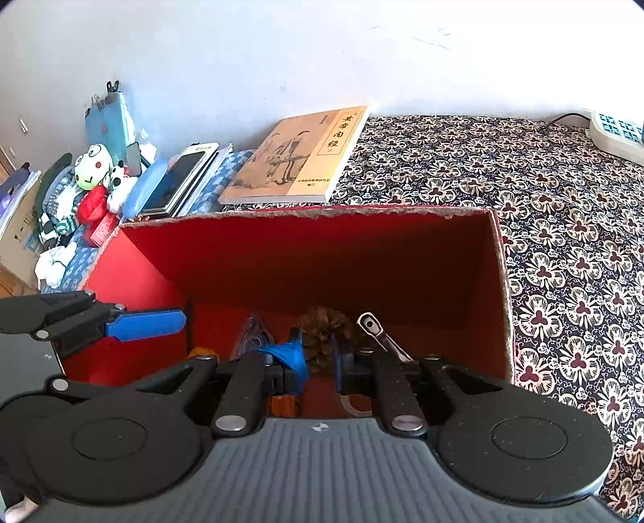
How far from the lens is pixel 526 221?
0.834 feet

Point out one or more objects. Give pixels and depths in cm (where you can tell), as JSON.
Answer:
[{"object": "patterned cloth", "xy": [564, 225], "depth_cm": 23.4}, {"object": "metal wrench", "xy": [380, 336]}, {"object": "red cardboard box", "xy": [322, 258], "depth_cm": 18.2}, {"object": "pine cone", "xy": [322, 326], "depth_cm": 20.7}, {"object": "tan book", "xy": [298, 157], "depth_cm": 41.9}]

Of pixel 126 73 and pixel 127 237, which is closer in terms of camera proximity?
pixel 127 237

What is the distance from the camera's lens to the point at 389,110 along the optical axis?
1.524 ft

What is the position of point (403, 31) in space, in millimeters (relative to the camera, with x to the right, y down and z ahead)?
(125, -349, 344)

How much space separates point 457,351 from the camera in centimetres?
19.8

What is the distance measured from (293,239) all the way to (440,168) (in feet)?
0.831

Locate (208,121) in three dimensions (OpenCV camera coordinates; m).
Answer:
(-0.255, -0.316, 0.589)

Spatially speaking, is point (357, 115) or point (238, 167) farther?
point (238, 167)

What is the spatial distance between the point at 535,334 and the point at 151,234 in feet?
1.041

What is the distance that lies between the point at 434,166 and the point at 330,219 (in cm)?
25.3

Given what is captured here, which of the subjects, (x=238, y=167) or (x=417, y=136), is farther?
(x=238, y=167)

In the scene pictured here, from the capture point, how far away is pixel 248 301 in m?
0.261

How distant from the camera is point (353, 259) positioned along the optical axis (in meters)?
0.175

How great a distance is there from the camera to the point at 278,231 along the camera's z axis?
174 millimetres

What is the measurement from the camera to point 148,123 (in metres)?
0.626

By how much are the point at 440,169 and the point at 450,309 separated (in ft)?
0.721

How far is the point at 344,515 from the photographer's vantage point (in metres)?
0.033
